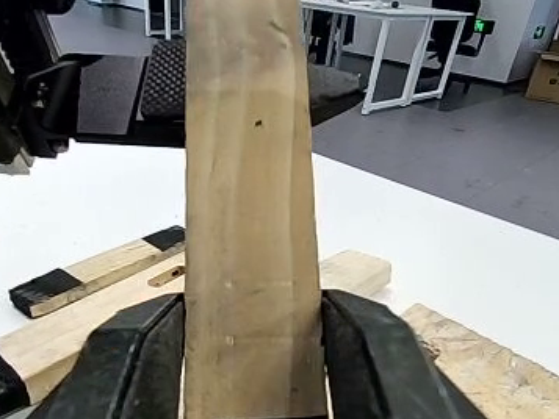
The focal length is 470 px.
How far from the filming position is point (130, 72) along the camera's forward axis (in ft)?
0.462

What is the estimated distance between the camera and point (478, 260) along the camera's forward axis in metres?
0.412

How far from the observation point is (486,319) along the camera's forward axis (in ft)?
1.091

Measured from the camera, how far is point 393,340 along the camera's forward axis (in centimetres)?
7.3

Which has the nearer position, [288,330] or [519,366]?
[288,330]

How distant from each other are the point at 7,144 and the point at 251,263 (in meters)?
0.064

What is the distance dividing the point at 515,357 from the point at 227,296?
22.7cm

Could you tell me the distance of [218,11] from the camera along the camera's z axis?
4.63 inches

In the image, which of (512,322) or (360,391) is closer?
(360,391)

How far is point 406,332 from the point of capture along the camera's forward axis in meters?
0.075

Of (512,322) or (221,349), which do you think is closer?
(221,349)

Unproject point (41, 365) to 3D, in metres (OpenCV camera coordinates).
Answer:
(-0.115, 0.075, 0.216)

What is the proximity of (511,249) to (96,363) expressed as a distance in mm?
438

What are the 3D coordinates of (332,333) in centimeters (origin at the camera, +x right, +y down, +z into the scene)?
(1.0, 2.4, 8.8)

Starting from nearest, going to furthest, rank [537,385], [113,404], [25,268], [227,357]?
1. [113,404]
2. [227,357]
3. [537,385]
4. [25,268]

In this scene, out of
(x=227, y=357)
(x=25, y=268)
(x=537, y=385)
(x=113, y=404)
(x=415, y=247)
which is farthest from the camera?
(x=415, y=247)

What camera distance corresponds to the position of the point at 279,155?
10.7 cm

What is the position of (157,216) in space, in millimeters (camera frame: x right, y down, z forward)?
(-110, 7, 424)

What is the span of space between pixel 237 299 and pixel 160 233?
288 millimetres

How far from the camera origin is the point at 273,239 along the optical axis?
10.0 cm

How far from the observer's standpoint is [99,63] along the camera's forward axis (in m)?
0.141

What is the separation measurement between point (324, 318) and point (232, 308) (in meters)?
0.019

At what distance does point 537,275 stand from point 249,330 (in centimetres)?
37.5
